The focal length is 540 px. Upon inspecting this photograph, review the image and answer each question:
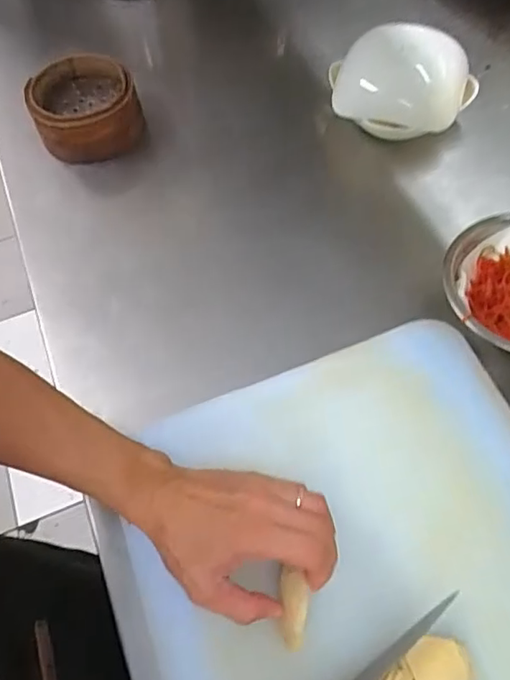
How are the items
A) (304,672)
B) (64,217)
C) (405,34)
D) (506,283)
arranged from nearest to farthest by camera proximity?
1. (304,672)
2. (506,283)
3. (405,34)
4. (64,217)

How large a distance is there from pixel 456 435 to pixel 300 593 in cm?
17.6

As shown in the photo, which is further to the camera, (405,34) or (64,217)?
(64,217)

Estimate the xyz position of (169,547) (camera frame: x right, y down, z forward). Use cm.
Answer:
(-6.0, 14.4, 37.8)

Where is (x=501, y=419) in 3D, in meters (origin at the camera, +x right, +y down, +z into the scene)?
(0.196, 0.063, 0.434)

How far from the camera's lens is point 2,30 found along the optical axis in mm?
926

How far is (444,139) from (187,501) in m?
0.524

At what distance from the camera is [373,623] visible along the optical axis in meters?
0.413

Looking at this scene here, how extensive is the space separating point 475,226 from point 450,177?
120 millimetres

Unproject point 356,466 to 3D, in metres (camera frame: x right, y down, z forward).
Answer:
(0.087, 0.108, 0.463)

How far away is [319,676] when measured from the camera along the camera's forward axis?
0.409 metres

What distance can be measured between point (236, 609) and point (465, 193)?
0.497 m

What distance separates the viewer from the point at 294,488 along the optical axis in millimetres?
404

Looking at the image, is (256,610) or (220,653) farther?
(220,653)

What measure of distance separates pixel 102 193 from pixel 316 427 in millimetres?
431

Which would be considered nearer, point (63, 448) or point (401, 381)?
point (63, 448)

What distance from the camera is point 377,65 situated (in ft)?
2.092

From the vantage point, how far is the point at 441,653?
0.385 m

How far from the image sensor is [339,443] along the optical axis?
471mm

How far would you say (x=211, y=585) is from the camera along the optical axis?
1.223 feet

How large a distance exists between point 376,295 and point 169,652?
40.1 centimetres

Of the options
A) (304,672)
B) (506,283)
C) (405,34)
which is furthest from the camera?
(405,34)

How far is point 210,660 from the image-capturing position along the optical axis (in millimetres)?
439
